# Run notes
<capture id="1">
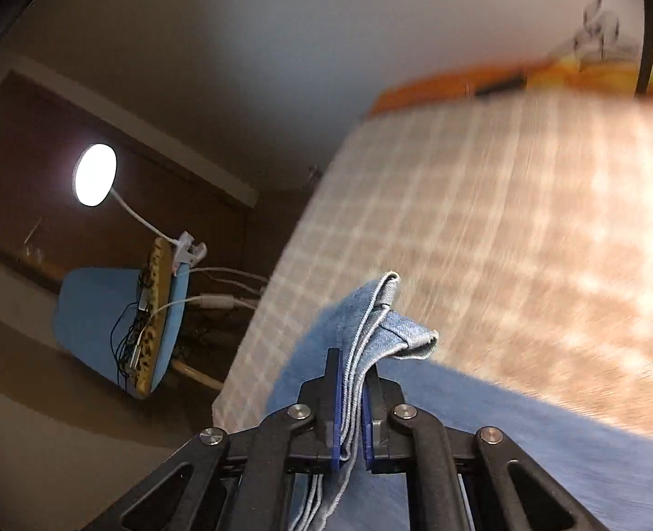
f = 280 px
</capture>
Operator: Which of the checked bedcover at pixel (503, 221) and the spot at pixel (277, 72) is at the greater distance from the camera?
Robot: spot at pixel (277, 72)
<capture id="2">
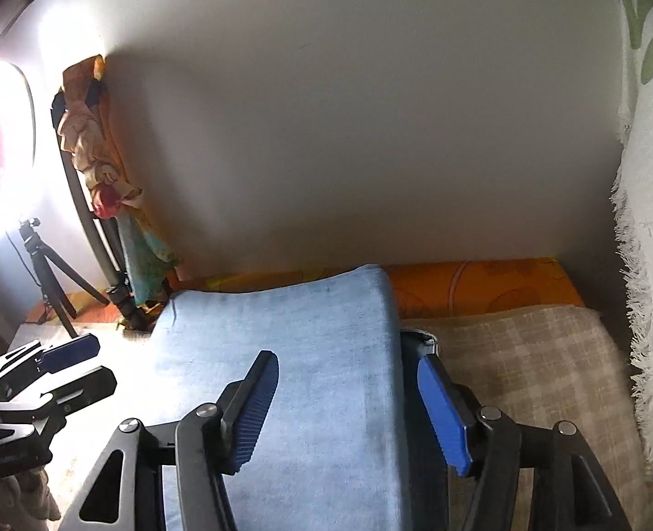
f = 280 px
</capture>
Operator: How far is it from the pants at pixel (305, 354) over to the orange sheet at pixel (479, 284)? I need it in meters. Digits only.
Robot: 0.206
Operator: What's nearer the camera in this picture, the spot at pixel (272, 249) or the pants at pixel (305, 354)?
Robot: pants at pixel (305, 354)
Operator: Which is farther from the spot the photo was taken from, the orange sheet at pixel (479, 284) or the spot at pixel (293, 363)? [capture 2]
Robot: orange sheet at pixel (479, 284)
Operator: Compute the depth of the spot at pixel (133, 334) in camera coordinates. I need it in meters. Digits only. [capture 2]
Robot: 0.293
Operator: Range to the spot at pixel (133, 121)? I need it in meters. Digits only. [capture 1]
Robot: 0.917
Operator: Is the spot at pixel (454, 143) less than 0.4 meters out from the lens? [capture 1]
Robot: yes
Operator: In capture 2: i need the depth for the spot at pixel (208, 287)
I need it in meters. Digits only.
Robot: 0.336
